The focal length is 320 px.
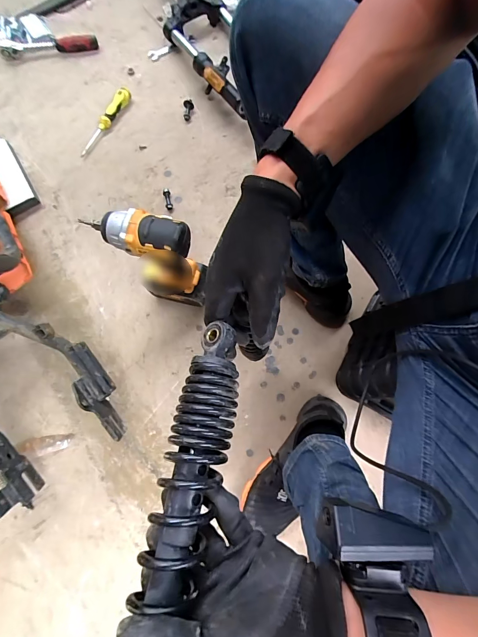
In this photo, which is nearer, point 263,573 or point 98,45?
point 263,573

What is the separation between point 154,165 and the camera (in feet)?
2.536

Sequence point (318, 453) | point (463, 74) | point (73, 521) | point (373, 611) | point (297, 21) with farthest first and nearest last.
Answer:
point (73, 521) → point (318, 453) → point (463, 74) → point (297, 21) → point (373, 611)

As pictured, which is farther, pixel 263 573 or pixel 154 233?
pixel 154 233

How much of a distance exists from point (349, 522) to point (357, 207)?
12.37 inches

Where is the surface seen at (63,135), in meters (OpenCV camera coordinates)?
(-0.449, -0.469, 0.813)

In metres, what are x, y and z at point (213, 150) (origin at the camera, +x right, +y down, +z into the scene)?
(-0.062, -0.410, 0.773)

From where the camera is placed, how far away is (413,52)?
24.2cm

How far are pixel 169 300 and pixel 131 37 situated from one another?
77.2cm

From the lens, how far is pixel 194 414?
0.238 m

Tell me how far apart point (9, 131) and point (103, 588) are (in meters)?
1.047

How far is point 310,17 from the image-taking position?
0.953ft

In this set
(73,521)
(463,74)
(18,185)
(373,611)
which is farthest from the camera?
(18,185)

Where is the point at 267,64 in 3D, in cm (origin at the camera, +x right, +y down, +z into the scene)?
(2.9, -25.2, 31.5)

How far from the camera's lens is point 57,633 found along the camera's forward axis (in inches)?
22.07

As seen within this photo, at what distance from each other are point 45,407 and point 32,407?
0.090 ft

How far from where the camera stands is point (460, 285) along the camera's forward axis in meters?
0.308

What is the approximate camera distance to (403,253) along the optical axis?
1.181 feet

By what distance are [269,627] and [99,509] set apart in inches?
21.57

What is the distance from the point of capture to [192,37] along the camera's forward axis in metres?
0.860

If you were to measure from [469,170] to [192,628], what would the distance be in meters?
0.447

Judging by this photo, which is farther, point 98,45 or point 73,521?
point 98,45

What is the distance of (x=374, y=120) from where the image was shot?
272 mm
